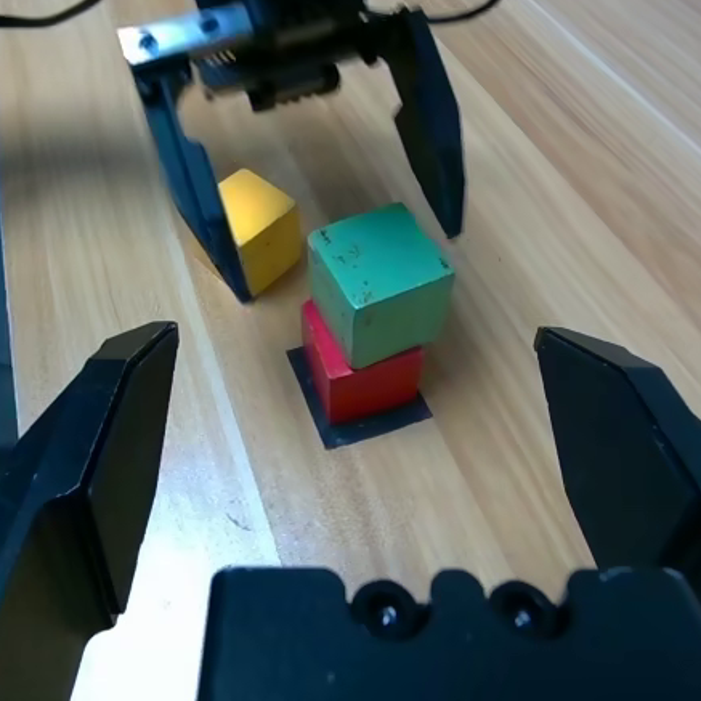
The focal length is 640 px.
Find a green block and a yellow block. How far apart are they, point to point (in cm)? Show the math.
Green block: pixel (382, 279), depth ≈ 22.4 cm
Yellow block: pixel (265, 226), depth ≈ 29.1 cm
Difference across the image ≈ 5.3 cm
Depth difference = 29.1 - 22.4 = 6.7 cm
Total distance = sqrt(difference across the image^2 + depth difference^2) = sqrt(5.3^2 + 6.7^2) = 8.5 cm
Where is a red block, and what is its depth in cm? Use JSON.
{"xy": [353, 395], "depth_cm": 25.6}
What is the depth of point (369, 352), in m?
0.238
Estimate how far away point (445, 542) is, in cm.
23.5
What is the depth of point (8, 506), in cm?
7.6
